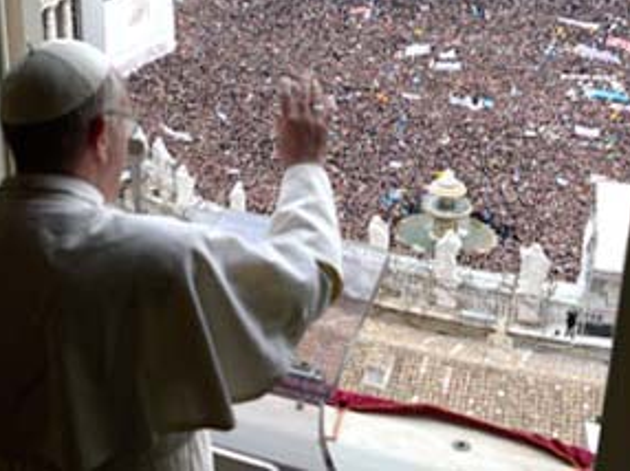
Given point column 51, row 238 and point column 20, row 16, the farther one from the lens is point column 20, row 16.
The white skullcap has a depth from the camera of two hundred fifty-eight centimetres.
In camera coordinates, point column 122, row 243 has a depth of two hundred fifty-seven centimetres.
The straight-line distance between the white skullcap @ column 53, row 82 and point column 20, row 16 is ninety centimetres.
